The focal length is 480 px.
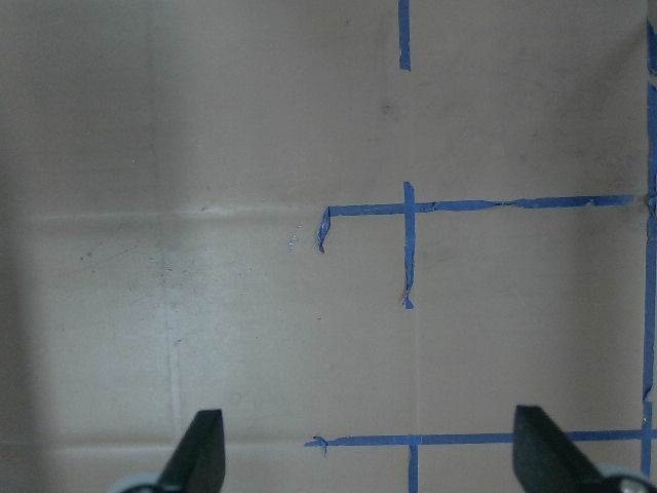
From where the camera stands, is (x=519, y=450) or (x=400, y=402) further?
(x=400, y=402)

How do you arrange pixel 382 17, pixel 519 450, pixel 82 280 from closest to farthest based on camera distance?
1. pixel 519 450
2. pixel 382 17
3. pixel 82 280

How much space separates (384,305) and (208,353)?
0.19 meters

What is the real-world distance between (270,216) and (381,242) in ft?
0.38

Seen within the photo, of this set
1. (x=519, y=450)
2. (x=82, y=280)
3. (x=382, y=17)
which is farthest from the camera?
(x=82, y=280)

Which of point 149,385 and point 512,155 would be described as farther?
point 149,385

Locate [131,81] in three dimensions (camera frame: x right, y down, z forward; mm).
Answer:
(-198, -164, 476)

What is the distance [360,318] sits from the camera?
1.604 feet

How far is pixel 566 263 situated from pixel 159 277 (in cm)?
41.2

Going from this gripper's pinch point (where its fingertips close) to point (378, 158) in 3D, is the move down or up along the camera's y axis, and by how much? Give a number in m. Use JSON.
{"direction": "up", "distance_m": 0.145}

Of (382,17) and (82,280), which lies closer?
(382,17)

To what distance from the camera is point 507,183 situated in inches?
18.61

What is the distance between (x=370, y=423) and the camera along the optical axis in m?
0.50

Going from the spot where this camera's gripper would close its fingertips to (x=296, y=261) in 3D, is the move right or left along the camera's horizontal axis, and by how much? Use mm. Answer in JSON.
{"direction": "left", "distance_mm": 47}

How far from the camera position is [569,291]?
0.48 meters

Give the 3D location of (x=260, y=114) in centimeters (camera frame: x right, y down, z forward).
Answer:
(-7.0, -13.1, 47.5)

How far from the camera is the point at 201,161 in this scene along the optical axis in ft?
1.58

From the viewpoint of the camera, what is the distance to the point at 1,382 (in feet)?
1.66

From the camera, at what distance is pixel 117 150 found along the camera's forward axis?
48.2 centimetres

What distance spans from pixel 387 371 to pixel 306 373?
0.08 metres

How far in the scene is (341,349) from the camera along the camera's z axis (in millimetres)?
492

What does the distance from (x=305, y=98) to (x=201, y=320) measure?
0.818 feet

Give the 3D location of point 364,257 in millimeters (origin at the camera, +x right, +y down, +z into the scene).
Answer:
(35, 11, 483)

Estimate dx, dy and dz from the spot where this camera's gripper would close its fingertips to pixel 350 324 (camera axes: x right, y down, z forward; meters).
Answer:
(0.009, 0.022, 0.330)

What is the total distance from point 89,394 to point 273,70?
387mm

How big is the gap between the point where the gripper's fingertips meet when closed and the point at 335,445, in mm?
372

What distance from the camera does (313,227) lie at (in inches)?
18.99
